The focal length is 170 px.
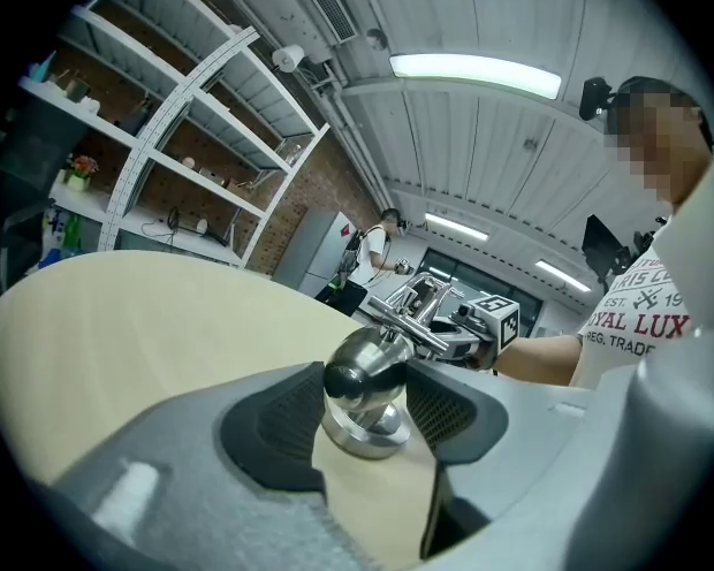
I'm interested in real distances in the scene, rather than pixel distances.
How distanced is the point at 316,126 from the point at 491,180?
7.522 ft

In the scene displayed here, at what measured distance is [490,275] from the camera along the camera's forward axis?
3.879 meters

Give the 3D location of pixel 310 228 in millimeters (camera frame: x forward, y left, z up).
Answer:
(2055, 583, 709)

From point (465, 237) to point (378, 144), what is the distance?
2.792 m

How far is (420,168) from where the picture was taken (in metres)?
2.211

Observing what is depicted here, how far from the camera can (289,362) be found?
29.5 centimetres

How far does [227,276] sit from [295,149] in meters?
1.299

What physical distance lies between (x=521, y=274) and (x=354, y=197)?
14.085ft

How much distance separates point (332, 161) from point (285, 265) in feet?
5.222

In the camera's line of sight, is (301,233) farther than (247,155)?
Yes

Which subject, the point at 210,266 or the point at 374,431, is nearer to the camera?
the point at 374,431

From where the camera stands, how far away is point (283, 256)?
215.7 centimetres

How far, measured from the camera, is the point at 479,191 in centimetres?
196.9

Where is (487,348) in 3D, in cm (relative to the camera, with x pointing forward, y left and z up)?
(20.9, -19.0, -9.4)

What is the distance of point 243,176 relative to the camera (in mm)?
1334

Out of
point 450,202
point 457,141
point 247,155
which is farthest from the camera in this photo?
point 450,202

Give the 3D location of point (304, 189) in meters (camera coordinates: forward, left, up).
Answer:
(2.005, 0.681, 1.236)

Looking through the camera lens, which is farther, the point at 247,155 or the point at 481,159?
the point at 481,159

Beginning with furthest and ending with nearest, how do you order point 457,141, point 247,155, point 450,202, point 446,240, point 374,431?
1. point 446,240
2. point 450,202
3. point 457,141
4. point 247,155
5. point 374,431

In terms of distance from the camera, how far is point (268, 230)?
1.886 metres

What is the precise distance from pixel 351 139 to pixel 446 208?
2.138 meters

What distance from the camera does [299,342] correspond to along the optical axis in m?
0.382

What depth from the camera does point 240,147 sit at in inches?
40.23
